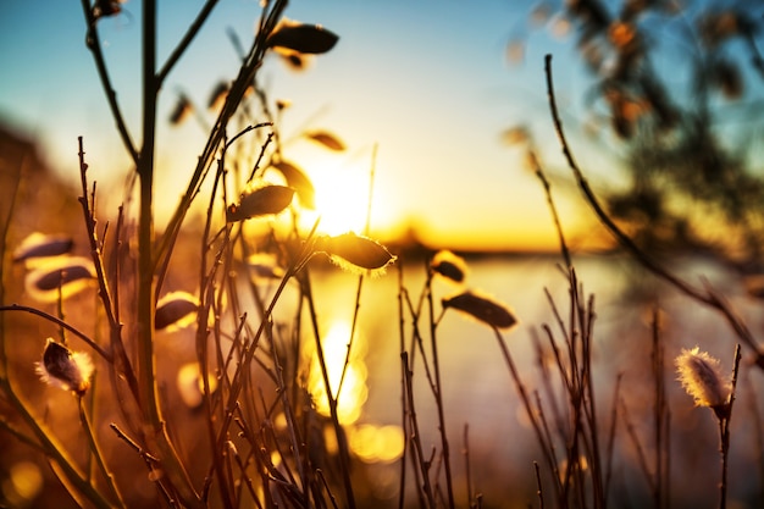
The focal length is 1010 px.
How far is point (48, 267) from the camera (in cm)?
66.5
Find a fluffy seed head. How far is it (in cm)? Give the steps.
Pixel: (702, 379)
Edge pixels: (682, 349), (723, 405)
Size in the image = sqrt((723 - 682)^2 + (405 - 349)^2) = 69 px
Physical size: about 3.7 cm
Depth = focal length * physical size / size in the image = 1010 * 3.7 / 69 = 54.2 cm
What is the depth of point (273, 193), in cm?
53.6
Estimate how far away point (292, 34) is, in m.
0.572
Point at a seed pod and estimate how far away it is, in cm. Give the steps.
Pixel: (355, 252)
Edge pixels: (316, 243), (394, 260)
Size in the image = sqrt((394 - 316)^2 + (260 - 243)^2) = 80 px
Physical size: about 4.4 cm
Depth = focal length * physical size / size in the image = 1010 * 4.4 / 80 = 55.5 cm
